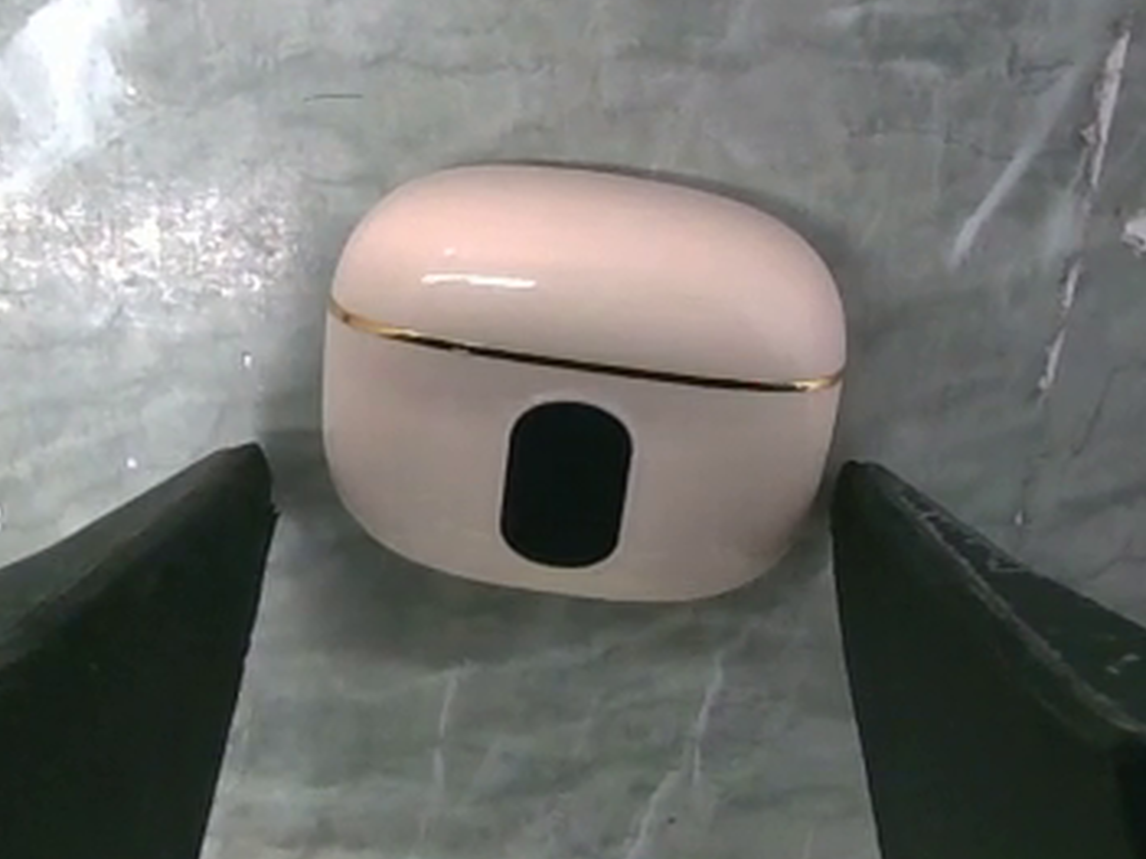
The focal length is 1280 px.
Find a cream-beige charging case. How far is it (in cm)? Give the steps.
Location: (586, 367)
Edges: (327, 351), (833, 414)
Apparent size = √((833 - 327)² + (414 - 351)²) = 510 px
Actual size ≈ 5.1 cm
Distance from the camera = focal length × actual size / apparent size = 1280 × 5.1 / 510 = 12.8 cm
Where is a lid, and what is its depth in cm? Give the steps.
Location: (520, 259)
Edges: (349, 239), (835, 299)
Apparent size = √((835 - 349)² + (299 - 239)²) = 490 px
Actual size ≈ 4.9 cm
Distance from the camera = focal length × actual size / apparent size = 1280 × 4.9 / 490 = 12.8 cm
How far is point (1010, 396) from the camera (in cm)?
14.8
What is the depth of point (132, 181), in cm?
14.4
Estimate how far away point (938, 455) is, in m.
0.151
